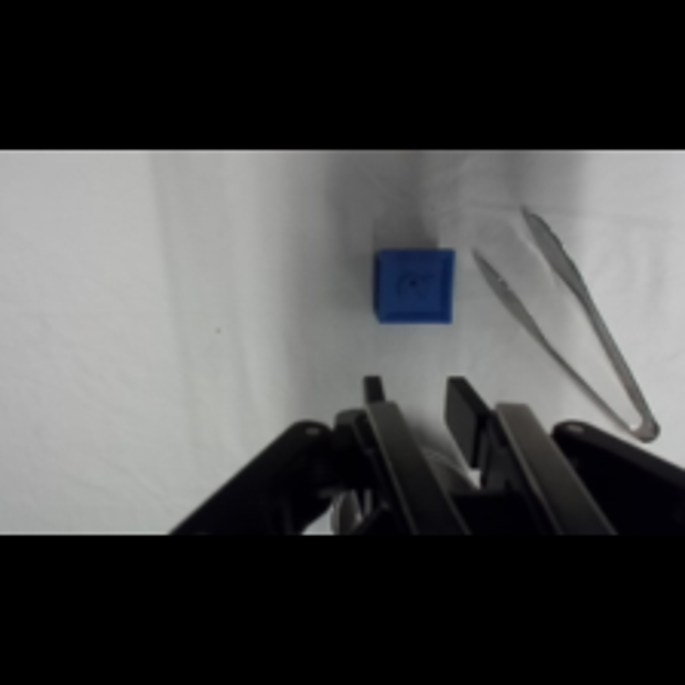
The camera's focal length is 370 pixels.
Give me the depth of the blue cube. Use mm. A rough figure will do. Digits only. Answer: 282
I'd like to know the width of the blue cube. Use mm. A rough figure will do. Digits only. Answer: 58
